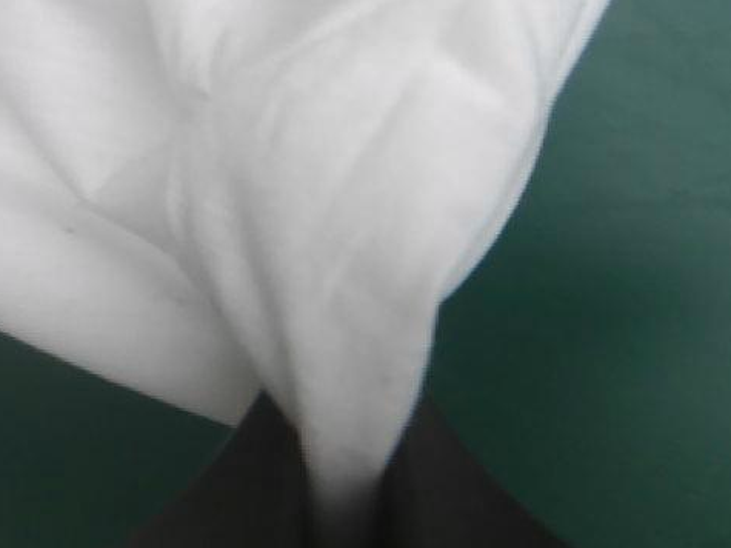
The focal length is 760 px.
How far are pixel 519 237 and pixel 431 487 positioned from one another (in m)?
0.073

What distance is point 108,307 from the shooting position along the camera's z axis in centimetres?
15.3

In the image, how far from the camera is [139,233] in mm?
145

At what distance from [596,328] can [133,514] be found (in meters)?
0.108

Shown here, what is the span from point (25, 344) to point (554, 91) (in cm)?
12.1

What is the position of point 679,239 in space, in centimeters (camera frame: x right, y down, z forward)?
(5.7, -0.7, 14.3)

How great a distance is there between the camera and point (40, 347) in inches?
6.37

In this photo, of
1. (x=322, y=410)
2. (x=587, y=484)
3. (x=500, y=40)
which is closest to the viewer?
(x=322, y=410)

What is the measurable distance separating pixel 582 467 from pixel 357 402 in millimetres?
73

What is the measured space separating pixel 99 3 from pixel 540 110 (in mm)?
83

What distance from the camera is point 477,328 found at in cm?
15.2

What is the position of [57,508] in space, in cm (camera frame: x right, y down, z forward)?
(-7.0, 5.3, 17.7)

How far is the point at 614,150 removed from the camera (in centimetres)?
13.9

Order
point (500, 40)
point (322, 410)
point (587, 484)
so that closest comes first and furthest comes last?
point (322, 410) < point (500, 40) < point (587, 484)

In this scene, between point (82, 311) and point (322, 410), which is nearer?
point (322, 410)

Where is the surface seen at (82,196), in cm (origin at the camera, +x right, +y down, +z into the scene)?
(-5.5, -1.5, 14.6)

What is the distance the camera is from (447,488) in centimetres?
8.3

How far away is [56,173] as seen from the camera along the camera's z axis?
0.146 meters

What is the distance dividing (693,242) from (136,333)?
108mm

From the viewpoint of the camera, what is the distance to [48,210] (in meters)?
0.149

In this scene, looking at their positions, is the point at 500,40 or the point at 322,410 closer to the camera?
the point at 322,410

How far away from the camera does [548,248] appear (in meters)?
0.146

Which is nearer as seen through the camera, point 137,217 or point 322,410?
point 322,410
